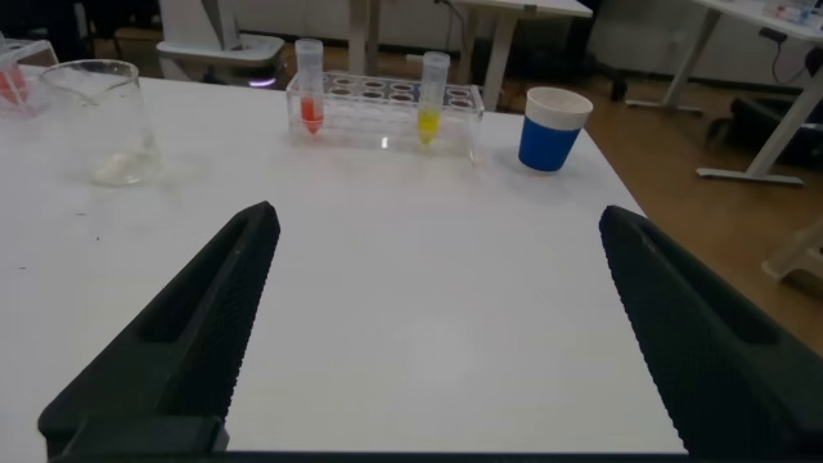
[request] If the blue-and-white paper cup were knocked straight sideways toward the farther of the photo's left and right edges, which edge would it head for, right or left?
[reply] left
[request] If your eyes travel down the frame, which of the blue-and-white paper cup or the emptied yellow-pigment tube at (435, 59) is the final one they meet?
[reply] the blue-and-white paper cup
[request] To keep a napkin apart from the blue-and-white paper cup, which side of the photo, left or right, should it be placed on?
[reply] left
